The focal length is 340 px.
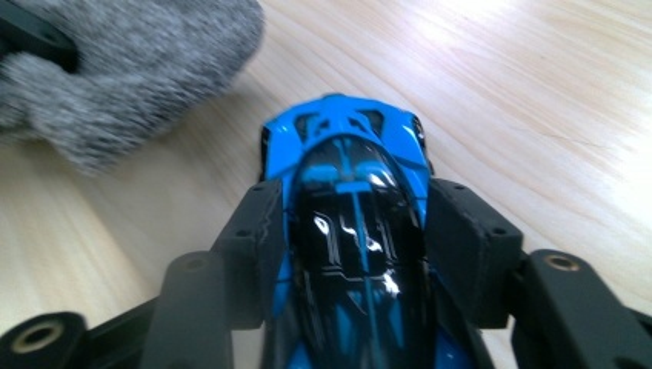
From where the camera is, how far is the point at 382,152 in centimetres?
12.8

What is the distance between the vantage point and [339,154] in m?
0.127

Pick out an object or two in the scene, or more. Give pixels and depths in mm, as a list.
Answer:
- blue toy car (349, 200): 108 mm

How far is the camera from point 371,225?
91mm

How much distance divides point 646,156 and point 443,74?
101 mm

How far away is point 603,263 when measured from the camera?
13.0 cm

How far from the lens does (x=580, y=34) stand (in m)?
0.200

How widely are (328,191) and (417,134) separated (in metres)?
0.052

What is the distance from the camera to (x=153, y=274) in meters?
0.131

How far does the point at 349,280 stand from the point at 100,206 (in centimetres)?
12.3

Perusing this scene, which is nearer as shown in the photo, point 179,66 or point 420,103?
point 179,66

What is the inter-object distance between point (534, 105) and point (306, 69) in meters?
0.122

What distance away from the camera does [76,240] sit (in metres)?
0.138

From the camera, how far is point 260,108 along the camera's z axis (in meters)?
0.174

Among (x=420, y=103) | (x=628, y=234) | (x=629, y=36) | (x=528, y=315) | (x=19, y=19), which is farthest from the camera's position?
(x=629, y=36)

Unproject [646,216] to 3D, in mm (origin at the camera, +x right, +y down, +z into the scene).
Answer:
(135, 13, 140)

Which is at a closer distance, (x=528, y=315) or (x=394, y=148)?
(x=528, y=315)

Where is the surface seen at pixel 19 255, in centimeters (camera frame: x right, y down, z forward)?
(-12.5, 2.9, 13.5)
